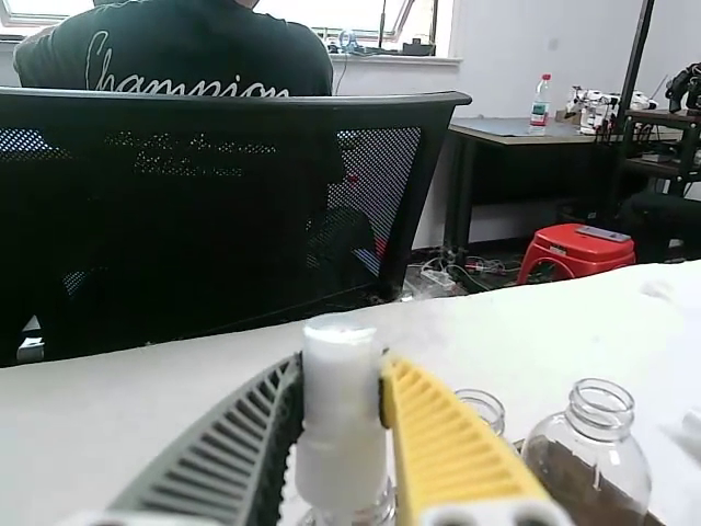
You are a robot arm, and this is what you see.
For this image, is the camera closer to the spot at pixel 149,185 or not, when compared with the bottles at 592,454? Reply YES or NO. NO
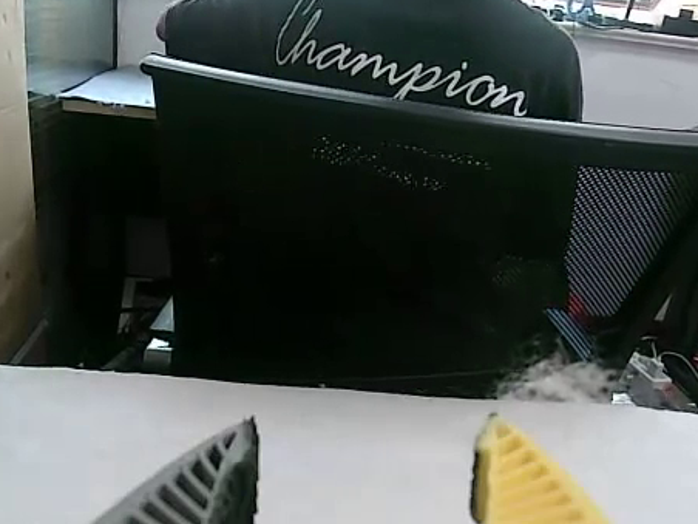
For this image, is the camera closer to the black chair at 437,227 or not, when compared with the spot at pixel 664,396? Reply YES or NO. YES
